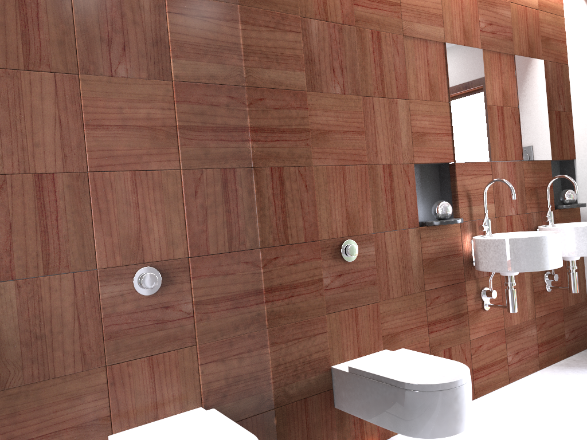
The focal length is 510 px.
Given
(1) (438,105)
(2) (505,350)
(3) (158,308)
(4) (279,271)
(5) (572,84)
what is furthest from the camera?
(4) (279,271)

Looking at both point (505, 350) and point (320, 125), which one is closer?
point (505, 350)

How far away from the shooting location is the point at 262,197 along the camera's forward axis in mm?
1945

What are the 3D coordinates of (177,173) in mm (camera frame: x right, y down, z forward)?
(-414, -167, 1820)

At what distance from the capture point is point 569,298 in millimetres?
1009

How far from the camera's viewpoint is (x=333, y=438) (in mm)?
1694

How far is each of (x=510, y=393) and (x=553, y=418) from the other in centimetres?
10

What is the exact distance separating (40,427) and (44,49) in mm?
1167

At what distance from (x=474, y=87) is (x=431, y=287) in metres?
0.50

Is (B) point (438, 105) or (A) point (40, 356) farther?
(A) point (40, 356)

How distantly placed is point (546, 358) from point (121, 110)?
145 cm

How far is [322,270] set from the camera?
65.8 inches

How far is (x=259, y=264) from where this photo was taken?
1986 millimetres

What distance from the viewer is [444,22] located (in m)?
1.20

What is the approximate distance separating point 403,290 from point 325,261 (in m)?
0.34

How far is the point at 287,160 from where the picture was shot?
1.79 meters

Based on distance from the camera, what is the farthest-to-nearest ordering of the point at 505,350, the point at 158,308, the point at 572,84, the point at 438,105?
the point at 158,308 > the point at 438,105 > the point at 505,350 > the point at 572,84

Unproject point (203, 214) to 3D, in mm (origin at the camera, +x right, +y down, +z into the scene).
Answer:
(-329, -20, 1863)

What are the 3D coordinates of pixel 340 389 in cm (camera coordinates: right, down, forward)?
(15, 55, 164)

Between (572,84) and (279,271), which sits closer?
(572,84)

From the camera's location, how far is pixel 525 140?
41.7 inches

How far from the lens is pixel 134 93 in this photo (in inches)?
68.6

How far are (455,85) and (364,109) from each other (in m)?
0.31
